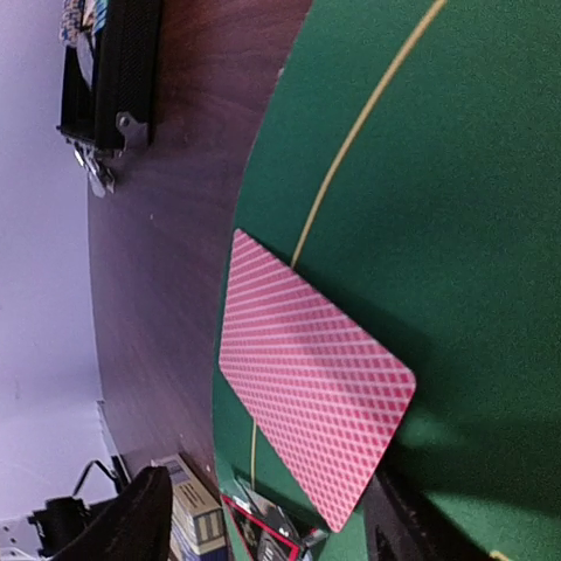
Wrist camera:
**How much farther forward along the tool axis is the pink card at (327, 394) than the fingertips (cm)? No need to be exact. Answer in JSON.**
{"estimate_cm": 2}

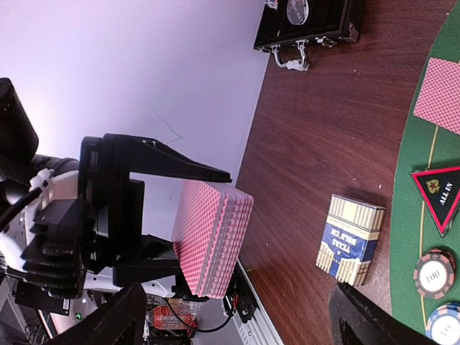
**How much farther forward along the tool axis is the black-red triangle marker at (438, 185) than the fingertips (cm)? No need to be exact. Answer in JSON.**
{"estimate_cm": 7}

